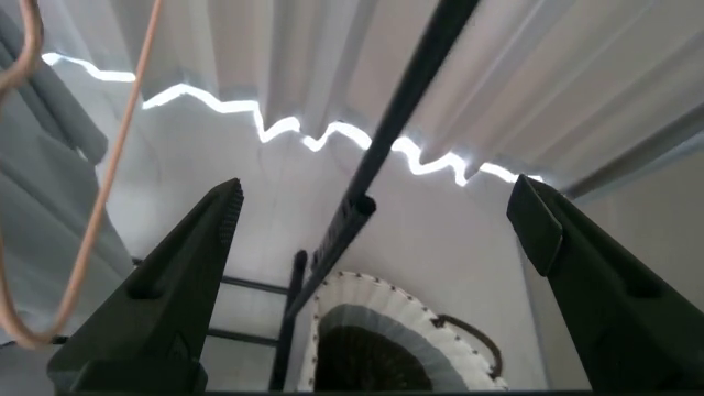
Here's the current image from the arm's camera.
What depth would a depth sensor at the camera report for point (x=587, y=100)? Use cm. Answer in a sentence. In this image, the depth of point (x=587, y=100) is roughly 106.6 cm.
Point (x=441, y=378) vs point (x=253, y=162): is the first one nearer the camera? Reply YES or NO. YES
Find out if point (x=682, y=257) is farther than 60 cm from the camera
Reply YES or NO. YES
